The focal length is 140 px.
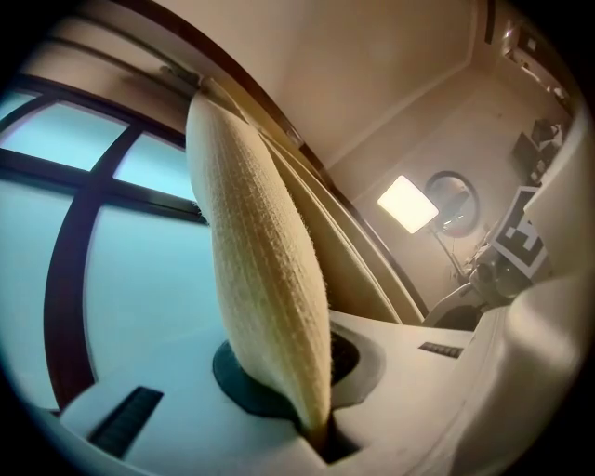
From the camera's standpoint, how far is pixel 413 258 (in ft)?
4.033

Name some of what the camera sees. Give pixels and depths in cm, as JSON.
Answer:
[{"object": "bright light", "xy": [407, 203], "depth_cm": 87.5}]

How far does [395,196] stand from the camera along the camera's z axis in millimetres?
922

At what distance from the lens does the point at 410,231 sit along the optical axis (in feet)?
3.123
